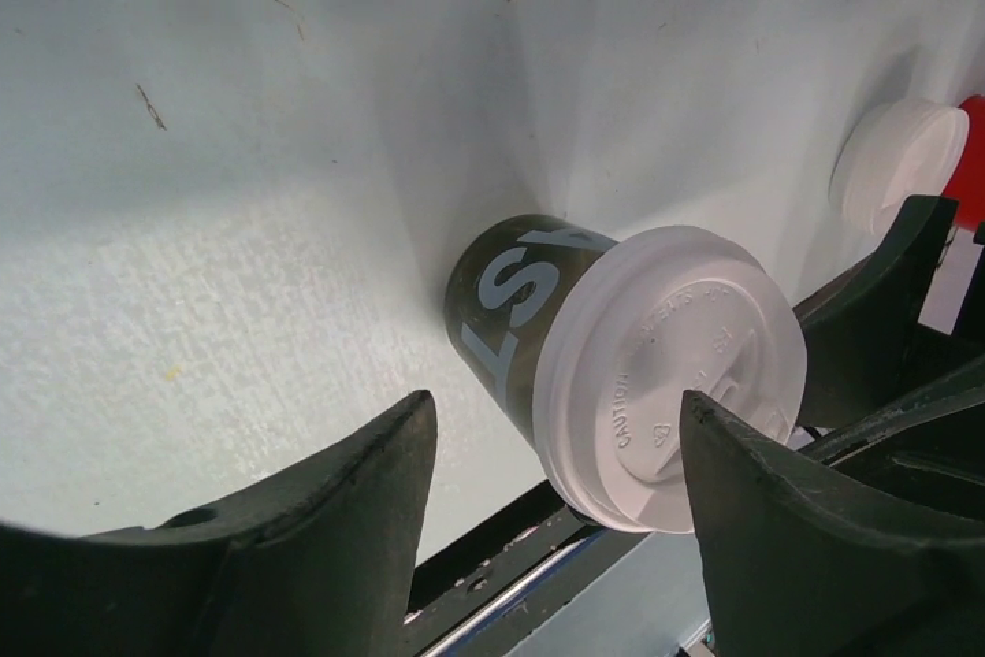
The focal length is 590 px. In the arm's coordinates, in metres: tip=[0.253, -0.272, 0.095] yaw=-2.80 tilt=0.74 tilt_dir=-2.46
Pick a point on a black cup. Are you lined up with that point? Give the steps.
Black cup: pixel (521, 267)
Where the gripper would land if it went straight down: (556, 400)
Gap right in the image: about 0.029 m, ignoring height (the point only appears left of the landing spot because of the viewpoint)
Gap up in the image: about 0.004 m
Image right, in the arm's axes = (cos(yaw), sin(yaw)) = (cos(-2.80), sin(-2.80)) = (-0.942, -0.335)
Image up, in the arm's axes = (-sin(yaw), cos(yaw)) = (0.335, -0.942)
Move = gap right * image right + gap up * image up = 0.029 * (-0.942, -0.335) + 0.004 * (0.335, -0.942) = (-0.026, -0.013) m
Goal = tip + move = (0.253, -0.272) + (-0.026, -0.013) = (0.227, -0.285) m
Length of the move = sqrt((-0.026)^2 + (-0.013)^2) = 0.029 m
Lined up (within 0.02 m)? 0.029 >= 0.02, so no
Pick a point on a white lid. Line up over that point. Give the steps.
White lid: pixel (673, 320)
Where the gripper would land if it went straight down: (556, 400)
Gap right in the image: about 0.031 m
Gap up in the image: about 0.016 m
Image right, in the arm's axes = (cos(yaw), sin(yaw)) = (cos(-2.80), sin(-2.80)) = (-0.942, -0.335)
Image up, in the arm's axes = (-sin(yaw), cos(yaw)) = (0.335, -0.942)
Move = gap right * image right + gap up * image up = 0.031 * (-0.942, -0.335) + 0.016 * (0.335, -0.942) = (-0.024, -0.025) m
Goal = tip + move = (0.253, -0.272) + (-0.024, -0.025) = (0.229, -0.297) m
Length of the move = sqrt((-0.024)^2 + (-0.025)^2) = 0.035 m
Lined up already (within 0.02 m)? 0.035 >= 0.02, so no
